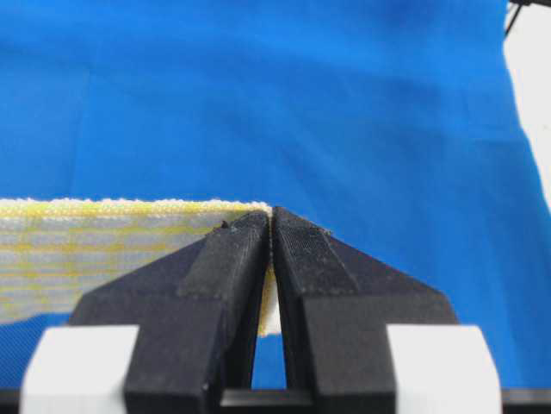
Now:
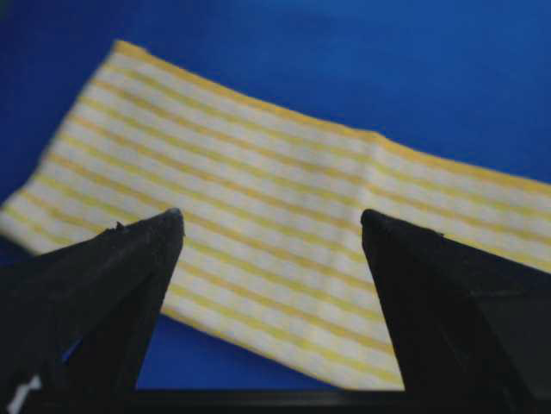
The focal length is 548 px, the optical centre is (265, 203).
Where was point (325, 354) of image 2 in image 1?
out of view
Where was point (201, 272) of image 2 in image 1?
out of view
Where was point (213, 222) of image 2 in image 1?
out of view
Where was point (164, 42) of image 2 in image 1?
out of view
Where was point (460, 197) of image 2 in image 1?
out of view
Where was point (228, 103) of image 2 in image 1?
out of view
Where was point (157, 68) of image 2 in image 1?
out of view
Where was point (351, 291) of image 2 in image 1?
out of view
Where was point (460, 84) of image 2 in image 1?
out of view
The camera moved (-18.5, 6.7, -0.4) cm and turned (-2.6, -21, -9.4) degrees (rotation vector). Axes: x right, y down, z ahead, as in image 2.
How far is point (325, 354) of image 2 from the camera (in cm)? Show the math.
Match in image 1: out of view, so can't triangulate
Depth by eye ~ 26.7 cm
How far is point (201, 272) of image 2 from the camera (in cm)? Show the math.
Match in image 1: out of view, so can't triangulate
Depth by eye ~ 28.4 cm
